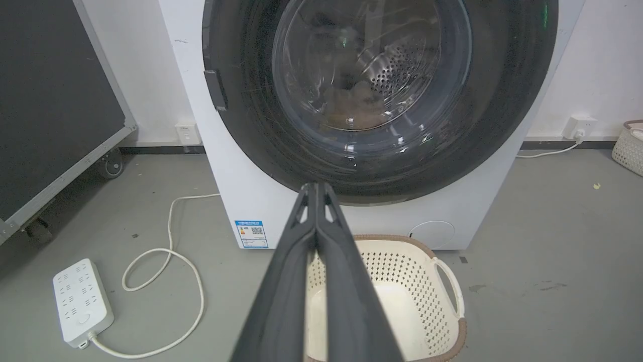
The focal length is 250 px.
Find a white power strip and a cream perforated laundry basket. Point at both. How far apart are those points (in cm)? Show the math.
White power strip: pixel (86, 314), depth ≈ 54.6 cm
Cream perforated laundry basket: pixel (427, 322), depth ≈ 49.9 cm
Difference in the image plane ≈ 77.5 cm
Depth difference = 54.6 − 49.9 = 4.7 cm
Total distance = √(difference in the image plane² + depth difference²) = √(77.5² + 4.7²) = 77.6 cm
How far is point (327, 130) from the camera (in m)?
0.49
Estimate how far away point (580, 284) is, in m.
0.58
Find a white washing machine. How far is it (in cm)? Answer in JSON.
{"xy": [371, 96], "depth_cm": 44.9}
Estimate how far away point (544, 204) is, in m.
0.81
